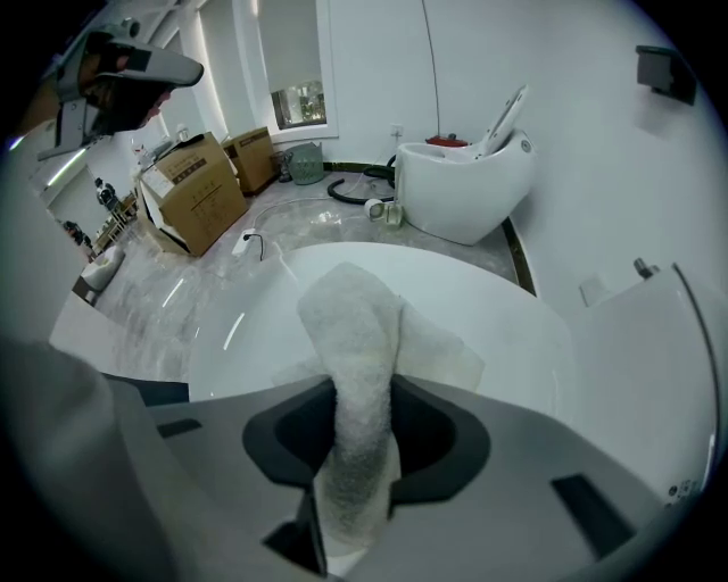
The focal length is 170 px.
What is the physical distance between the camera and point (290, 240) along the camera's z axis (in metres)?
0.903

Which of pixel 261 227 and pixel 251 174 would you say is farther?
pixel 251 174

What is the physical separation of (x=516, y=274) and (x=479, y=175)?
56.3 centimetres

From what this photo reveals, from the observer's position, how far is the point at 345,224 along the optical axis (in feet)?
3.187

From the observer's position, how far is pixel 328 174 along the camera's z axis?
1.424 metres

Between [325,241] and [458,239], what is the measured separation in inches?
28.44

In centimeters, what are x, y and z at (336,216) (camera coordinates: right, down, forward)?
(-20.2, -47.9, 102.0)

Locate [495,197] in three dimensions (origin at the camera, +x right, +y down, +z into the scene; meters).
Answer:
(0.531, -0.397, 0.562)

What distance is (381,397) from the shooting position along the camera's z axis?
9.2cm

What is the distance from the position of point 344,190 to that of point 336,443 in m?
1.462

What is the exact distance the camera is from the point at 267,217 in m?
1.053

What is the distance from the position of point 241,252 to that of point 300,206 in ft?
1.764

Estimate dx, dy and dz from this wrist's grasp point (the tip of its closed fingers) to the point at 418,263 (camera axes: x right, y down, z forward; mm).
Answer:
(64, -86, 82)

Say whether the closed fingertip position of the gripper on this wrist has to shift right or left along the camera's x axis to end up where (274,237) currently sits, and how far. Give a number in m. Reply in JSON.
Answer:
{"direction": "left", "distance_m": 0.555}

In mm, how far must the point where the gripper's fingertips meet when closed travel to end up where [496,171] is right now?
812

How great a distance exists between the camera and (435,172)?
0.610m

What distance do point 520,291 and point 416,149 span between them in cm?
98.9

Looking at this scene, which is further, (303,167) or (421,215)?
(303,167)

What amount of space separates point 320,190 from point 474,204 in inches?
44.73

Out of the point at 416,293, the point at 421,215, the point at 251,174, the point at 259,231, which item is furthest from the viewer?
the point at 251,174

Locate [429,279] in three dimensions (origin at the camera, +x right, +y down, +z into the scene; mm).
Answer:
(67, -14, 180)

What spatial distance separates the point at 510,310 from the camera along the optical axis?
152mm

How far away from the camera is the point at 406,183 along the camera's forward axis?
73.9 cm

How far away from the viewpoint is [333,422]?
87 millimetres

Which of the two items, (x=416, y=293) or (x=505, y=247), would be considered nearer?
(x=416, y=293)

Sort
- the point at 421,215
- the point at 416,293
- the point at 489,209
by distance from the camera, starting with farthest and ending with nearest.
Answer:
the point at 421,215 → the point at 489,209 → the point at 416,293
